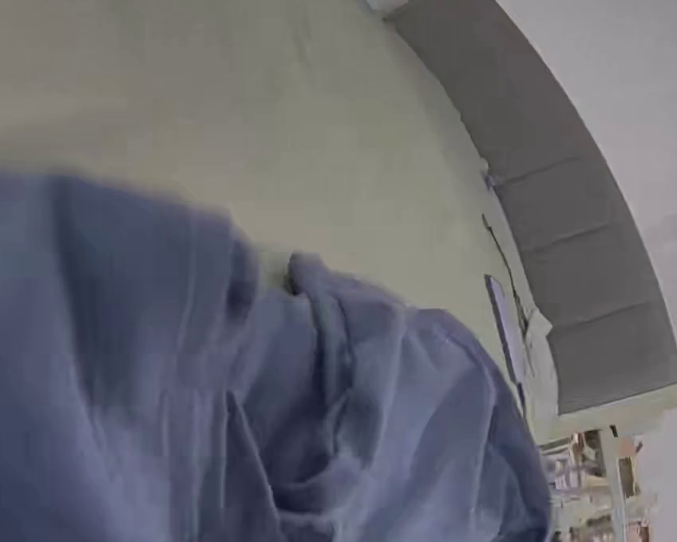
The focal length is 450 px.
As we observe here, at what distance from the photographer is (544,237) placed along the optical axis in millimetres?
929

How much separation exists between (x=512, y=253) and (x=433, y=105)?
32.0 centimetres

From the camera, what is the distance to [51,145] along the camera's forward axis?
115 millimetres

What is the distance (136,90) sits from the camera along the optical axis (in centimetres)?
16.1

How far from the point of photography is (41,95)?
0.12 meters

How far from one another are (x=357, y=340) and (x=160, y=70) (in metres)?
0.14

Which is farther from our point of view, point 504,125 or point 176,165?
point 504,125

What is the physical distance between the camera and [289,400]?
144mm

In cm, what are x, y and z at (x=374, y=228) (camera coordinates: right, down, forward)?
(2.6, -3.0, 32.3)

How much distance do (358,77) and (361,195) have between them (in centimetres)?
23.1

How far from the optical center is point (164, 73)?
7.19 inches

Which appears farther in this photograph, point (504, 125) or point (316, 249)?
point (504, 125)

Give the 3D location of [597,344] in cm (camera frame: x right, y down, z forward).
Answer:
(52.5, 10.6, 83.4)

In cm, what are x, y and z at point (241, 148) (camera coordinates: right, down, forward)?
(-4.2, -5.9, 20.9)

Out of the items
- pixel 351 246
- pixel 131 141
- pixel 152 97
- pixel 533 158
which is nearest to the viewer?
pixel 131 141

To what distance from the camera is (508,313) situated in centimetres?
72.2

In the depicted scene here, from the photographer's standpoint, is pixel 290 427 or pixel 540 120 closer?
pixel 290 427

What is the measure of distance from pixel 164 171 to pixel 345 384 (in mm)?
99

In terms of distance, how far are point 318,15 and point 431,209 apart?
25.6cm

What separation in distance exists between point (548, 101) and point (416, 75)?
1.037ft

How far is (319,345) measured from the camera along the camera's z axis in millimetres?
160

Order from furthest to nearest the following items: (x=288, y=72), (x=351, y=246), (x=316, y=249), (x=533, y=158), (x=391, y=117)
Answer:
1. (x=533, y=158)
2. (x=391, y=117)
3. (x=288, y=72)
4. (x=351, y=246)
5. (x=316, y=249)

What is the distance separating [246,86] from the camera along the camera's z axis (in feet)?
0.80
